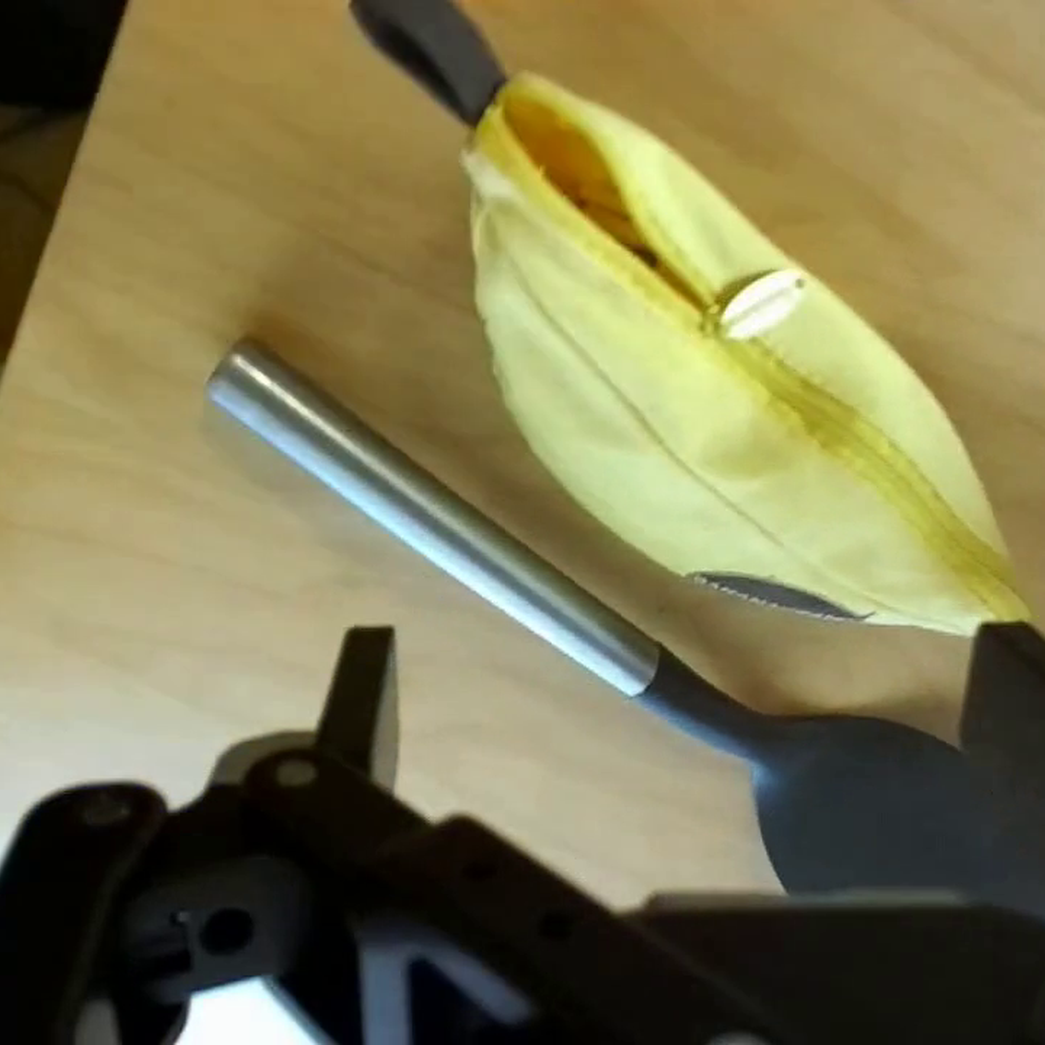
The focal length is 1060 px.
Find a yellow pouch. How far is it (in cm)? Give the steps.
Location: (730, 418)
Endpoints: (579, 501), (792, 261)
Span in pixels = sqrt((792 - 579)^2 + (501 - 261)^2) = 321 px
Actual span ≈ 8.2 cm
Distance = focal length * actual span / span in pixels = 1060 * 8.2 / 321 = 27.1 cm
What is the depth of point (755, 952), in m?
0.089
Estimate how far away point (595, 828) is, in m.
0.380
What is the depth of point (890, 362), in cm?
28.0
